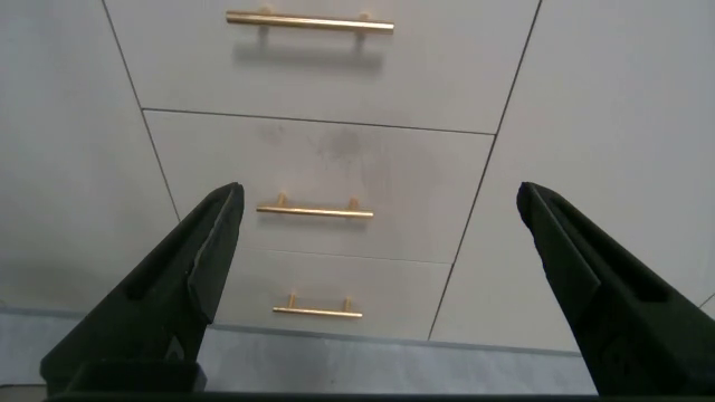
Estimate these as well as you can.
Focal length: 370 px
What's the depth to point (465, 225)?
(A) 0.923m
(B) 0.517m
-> (B)
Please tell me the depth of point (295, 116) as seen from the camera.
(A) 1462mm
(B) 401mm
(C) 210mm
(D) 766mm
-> (B)
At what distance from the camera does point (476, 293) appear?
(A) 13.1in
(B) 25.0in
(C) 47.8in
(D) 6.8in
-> (B)
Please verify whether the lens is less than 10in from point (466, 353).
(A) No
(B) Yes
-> (A)
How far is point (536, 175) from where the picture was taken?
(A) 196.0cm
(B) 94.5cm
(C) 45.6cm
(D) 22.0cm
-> (C)
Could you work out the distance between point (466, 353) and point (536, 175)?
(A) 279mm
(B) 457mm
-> (B)
